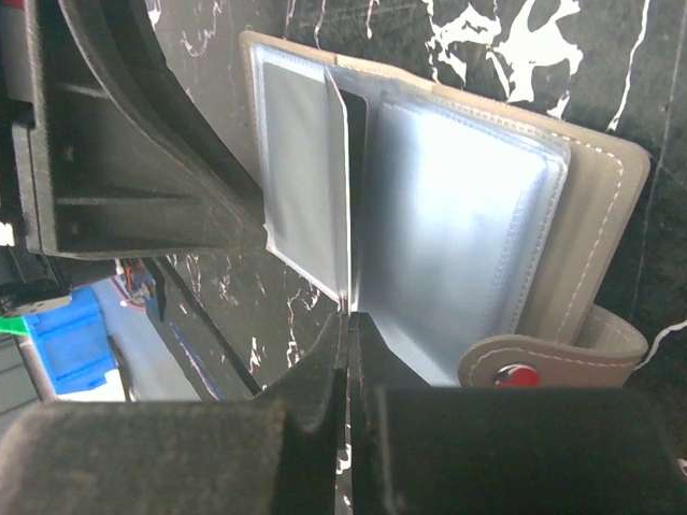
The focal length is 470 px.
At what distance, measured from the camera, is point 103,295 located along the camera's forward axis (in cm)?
76.0

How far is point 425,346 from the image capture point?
0.15 metres

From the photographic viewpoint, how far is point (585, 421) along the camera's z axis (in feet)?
0.10

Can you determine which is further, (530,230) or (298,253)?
(298,253)

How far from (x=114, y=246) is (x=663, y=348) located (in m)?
0.18

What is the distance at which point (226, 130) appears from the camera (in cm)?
24.4

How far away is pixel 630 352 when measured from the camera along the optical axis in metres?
0.10

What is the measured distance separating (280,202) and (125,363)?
0.76 meters

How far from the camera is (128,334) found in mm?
704

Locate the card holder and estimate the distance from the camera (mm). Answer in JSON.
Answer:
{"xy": [459, 214], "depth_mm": 122}

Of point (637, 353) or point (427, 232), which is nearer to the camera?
point (637, 353)

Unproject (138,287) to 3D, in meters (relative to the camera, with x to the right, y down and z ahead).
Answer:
(-0.226, 0.033, 0.517)

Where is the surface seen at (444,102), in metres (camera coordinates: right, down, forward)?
(0.027, -0.042, 0.125)

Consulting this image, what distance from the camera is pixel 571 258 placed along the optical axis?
4.22 inches

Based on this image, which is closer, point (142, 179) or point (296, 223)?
point (142, 179)

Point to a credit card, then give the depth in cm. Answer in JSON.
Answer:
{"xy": [344, 214], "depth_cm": 15.3}

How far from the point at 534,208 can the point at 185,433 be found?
0.312 ft

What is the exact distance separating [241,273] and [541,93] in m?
0.22

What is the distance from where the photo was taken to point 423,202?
0.13 m
